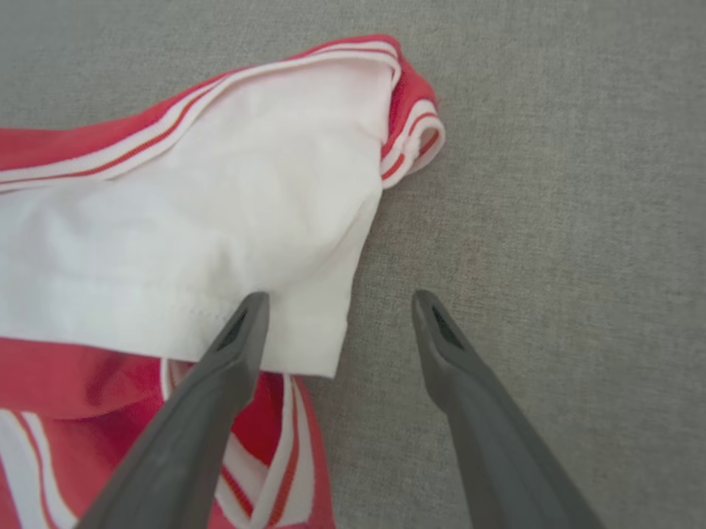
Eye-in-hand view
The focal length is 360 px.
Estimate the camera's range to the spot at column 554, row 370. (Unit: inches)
It's about 4.4 inches away.
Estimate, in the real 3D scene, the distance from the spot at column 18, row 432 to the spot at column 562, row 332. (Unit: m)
They're about 0.172 meters apart.
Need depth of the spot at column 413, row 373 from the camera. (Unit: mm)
Its depth is about 117 millimeters.
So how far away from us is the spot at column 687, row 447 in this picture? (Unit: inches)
Maybe 3.9 inches.
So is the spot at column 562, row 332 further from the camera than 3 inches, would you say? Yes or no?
yes
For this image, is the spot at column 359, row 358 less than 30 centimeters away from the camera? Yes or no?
yes
